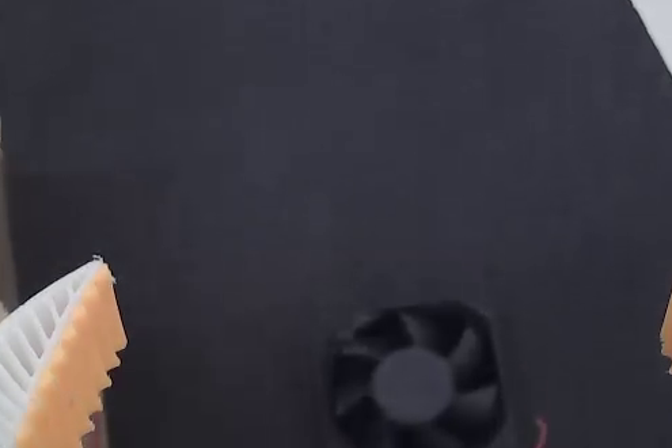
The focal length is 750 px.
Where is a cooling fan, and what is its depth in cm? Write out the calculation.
Pixel: (416, 383)
Edge pixels: (330, 395), (501, 383)
Apparent span = sqrt((501 - 330)^2 + (395 - 383)^2) = 171 px
True span: about 9.0 cm
Distance from the camera = focal length * true span / apparent span = 750 * 9.0 / 171 = 39.5 cm
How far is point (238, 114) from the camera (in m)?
0.526
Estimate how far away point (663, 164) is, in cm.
45.7
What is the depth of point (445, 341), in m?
0.388
